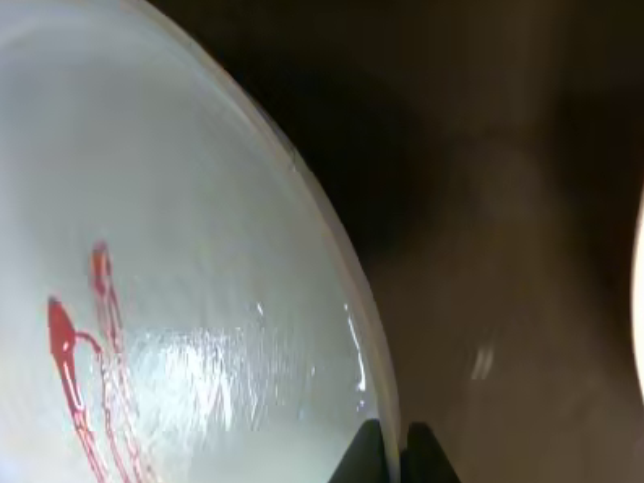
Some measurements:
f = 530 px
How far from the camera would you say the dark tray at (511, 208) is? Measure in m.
It's 0.126 metres away.
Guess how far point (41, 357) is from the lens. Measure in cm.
Its depth is about 15.6 centimetres.
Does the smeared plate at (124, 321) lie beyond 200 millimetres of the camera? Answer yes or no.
No.
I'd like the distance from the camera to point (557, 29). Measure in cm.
Roughly 11.5 centimetres from the viewpoint.
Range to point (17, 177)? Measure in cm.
It's 14.4 centimetres away.
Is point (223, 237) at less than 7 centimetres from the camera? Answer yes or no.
No.
